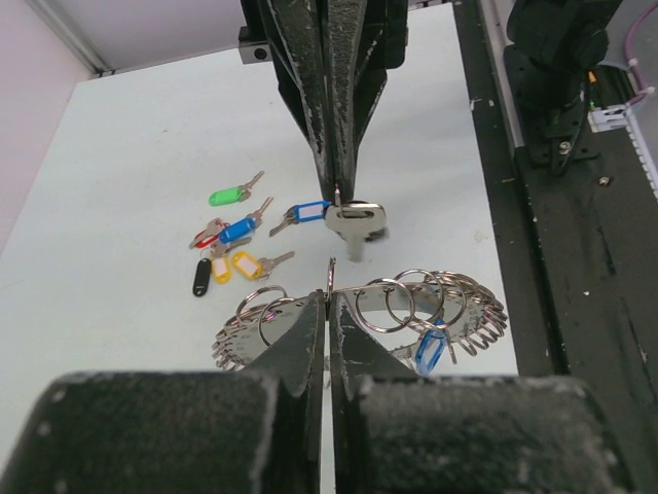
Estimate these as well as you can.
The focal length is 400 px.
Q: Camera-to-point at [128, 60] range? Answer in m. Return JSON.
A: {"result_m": 0.815}
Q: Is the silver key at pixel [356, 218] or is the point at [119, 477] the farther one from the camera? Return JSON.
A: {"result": "silver key at pixel [356, 218]"}
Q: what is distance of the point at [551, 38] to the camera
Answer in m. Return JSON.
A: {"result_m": 0.380}
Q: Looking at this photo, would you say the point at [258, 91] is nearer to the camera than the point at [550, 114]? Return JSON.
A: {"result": false}
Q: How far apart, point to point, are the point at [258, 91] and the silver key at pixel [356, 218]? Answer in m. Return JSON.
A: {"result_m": 0.540}
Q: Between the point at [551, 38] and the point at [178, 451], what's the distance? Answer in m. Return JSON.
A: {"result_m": 0.467}
